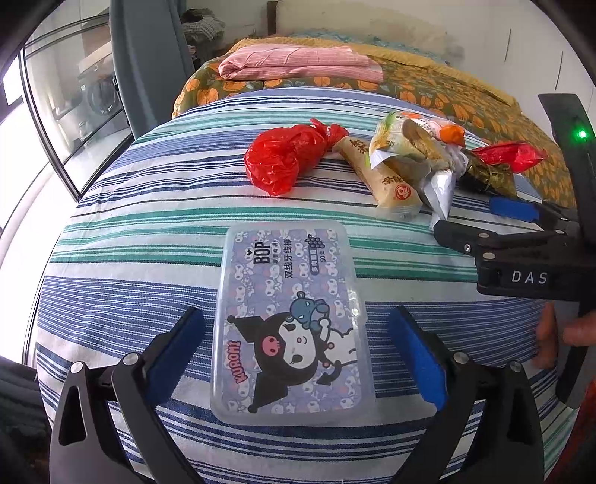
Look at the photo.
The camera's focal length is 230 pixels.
[request] Depth of the beige snack wrapper at column 387, row 179 from the viewer in cm? Leave out the unit.
[reply] 14.6
[request] Based on this photo, what's the distance between the crumpled red plastic bag at column 287, row 156 and the surface at column 438, row 188 in cm? Leave out the unit.
[reply] 11.3
[request] Give the pixel coordinates of a Kuromi cartoon label.
[reply] column 290, row 320
